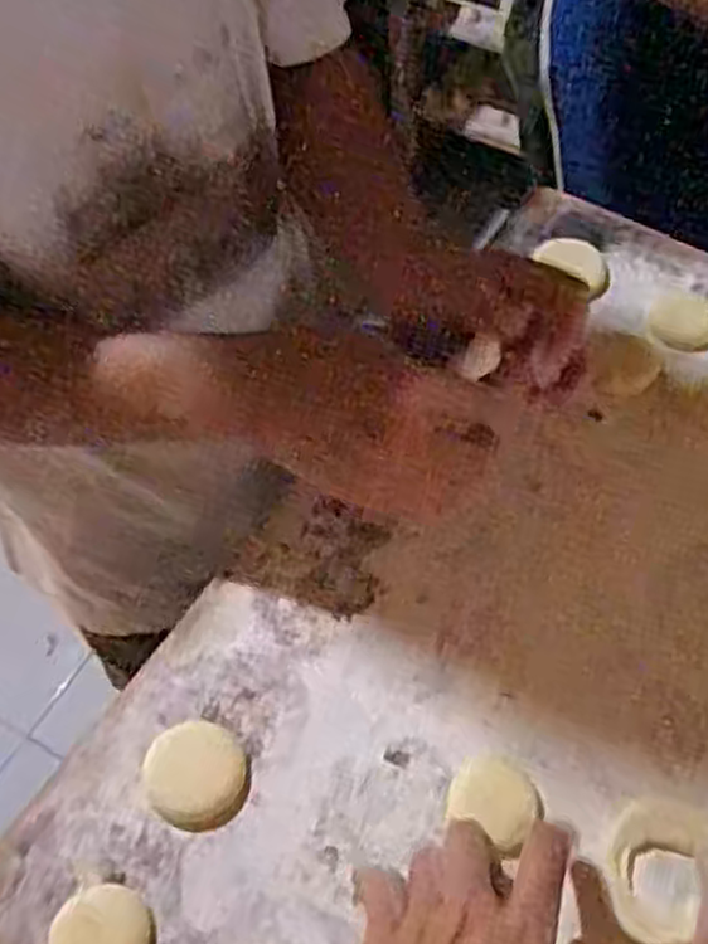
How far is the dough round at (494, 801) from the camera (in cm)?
48.8
